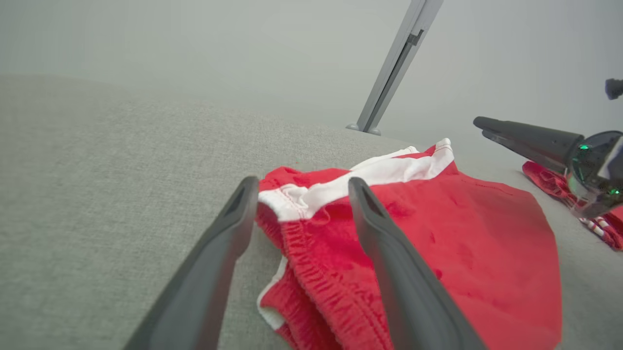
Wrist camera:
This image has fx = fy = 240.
> Could you work out the distance between the red cloth @ [547, 180] and the spot at pixel [337, 73]? Reply in plain English.
From the red cloth @ [547, 180] to the spot at pixel [337, 73] it is 0.463 m.
> How far back from the spot at pixel [559, 197] is the spot at pixel [190, 71] along the optical axis? Reply in plain English.
Relative to the camera, the spot at pixel [190, 71] is deeper than the spot at pixel [559, 197] by 0.205 m.
> Camera-to-red cloth @ [547, 180] range? Reply in plain English.
Looking through the camera, the red cloth @ [547, 180] is about 0.381 m away.
> How far does the spot at pixel [190, 71] sit from the spot at pixel [172, 86]? Reply in plain English.
A string stretched from the spot at pixel [172, 86] to the spot at pixel [190, 71] would measure 0.065 m.
> Which is farther from the spot the photo was taken from, the spot at pixel [337, 73] or the spot at pixel [129, 212]? Reply in plain English.
When the spot at pixel [337, 73] and the spot at pixel [129, 212] are compared by camera distance, the farther is the spot at pixel [337, 73].
> How far from the camera would you say the spot at pixel [172, 86] is? Reply in plain English.
The camera sees the spot at pixel [172, 86] at a depth of 0.585 m.
